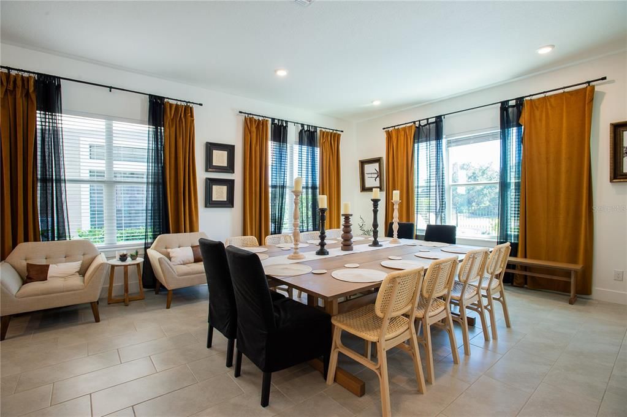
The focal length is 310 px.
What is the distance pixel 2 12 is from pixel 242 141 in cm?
274

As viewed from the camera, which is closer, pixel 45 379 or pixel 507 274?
pixel 45 379

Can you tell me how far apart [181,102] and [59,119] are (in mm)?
1369

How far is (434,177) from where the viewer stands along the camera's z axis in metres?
4.98

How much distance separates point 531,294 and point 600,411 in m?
2.38

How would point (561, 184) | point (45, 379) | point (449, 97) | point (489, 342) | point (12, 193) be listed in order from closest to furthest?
point (45, 379) < point (489, 342) < point (12, 193) < point (561, 184) < point (449, 97)

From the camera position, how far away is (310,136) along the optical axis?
5.56 meters

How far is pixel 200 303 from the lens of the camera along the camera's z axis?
141 inches

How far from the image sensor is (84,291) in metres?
2.86

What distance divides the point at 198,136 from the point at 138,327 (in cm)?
265

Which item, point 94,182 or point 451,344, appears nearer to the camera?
point 451,344

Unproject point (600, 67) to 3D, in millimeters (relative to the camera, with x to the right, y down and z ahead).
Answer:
(3301, -1623, 3518)

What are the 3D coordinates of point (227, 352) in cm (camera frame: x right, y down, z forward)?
(-66, 110, 234)

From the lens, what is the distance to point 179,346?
2.49 meters

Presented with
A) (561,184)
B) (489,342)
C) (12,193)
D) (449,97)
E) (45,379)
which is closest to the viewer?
(45,379)

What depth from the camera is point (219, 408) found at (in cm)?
173

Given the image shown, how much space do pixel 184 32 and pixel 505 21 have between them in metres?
2.97

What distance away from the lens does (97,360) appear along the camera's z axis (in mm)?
2246

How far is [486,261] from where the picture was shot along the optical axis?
8.17 feet

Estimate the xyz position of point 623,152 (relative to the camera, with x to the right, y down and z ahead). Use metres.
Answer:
(3.43, -0.62, 3.38)

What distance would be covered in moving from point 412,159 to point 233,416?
15.1 ft

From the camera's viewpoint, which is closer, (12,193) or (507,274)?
(12,193)

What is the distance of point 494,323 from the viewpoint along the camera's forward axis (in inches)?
102
